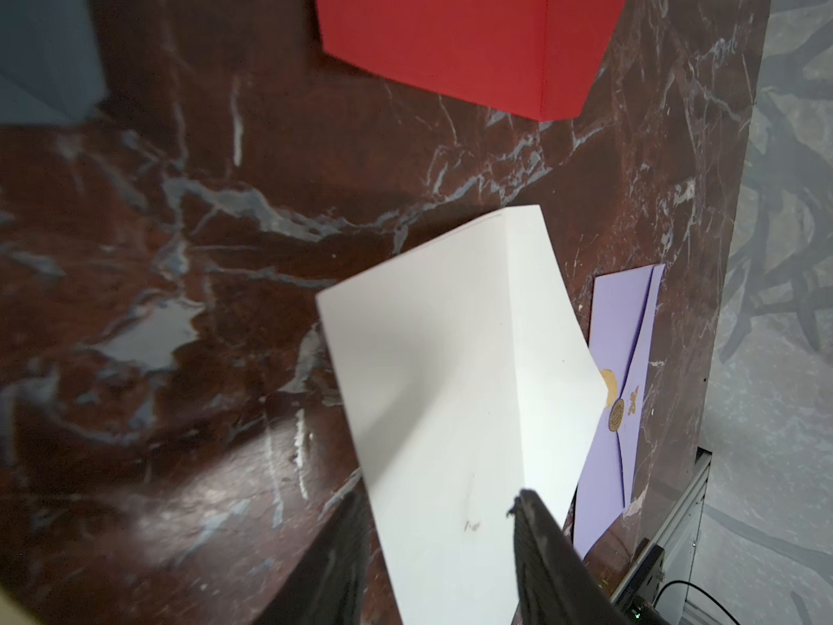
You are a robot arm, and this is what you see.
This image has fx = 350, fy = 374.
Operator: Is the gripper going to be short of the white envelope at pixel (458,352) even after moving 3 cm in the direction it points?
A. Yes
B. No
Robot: A
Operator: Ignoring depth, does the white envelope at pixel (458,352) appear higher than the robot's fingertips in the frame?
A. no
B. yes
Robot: B
